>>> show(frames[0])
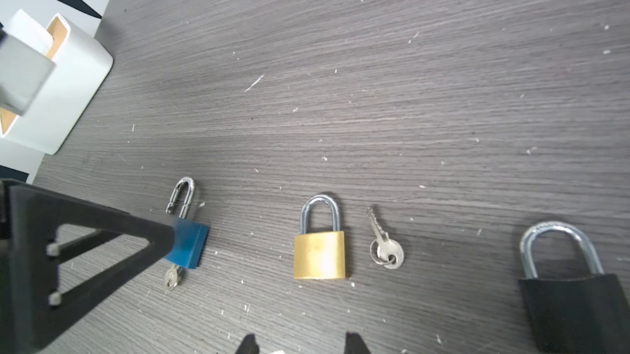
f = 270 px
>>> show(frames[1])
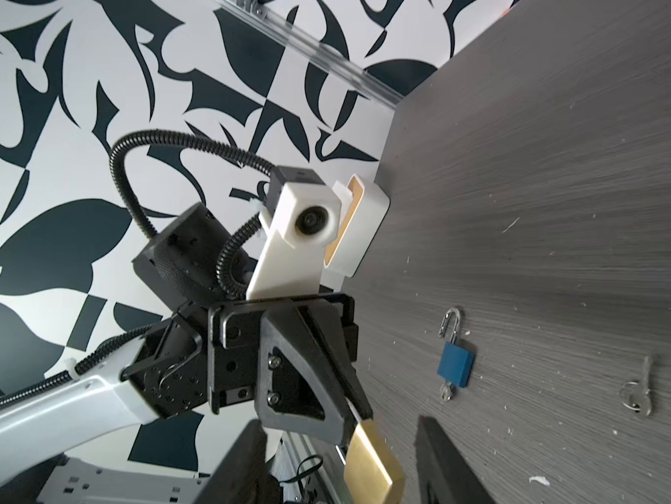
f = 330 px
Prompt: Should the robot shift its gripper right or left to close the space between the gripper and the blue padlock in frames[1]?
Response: right

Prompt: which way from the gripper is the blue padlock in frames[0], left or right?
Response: left

